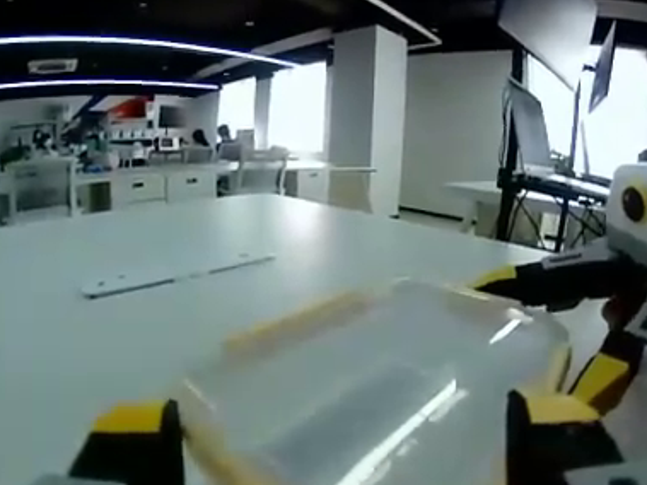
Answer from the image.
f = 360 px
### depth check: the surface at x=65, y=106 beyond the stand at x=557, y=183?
yes

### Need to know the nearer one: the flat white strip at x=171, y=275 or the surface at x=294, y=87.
the flat white strip at x=171, y=275

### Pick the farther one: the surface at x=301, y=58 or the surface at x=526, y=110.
the surface at x=301, y=58

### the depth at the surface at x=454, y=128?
approximately 4.5 metres

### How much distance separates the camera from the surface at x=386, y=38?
approximately 4.1 metres

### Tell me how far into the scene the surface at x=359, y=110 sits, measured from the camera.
approximately 4.3 metres

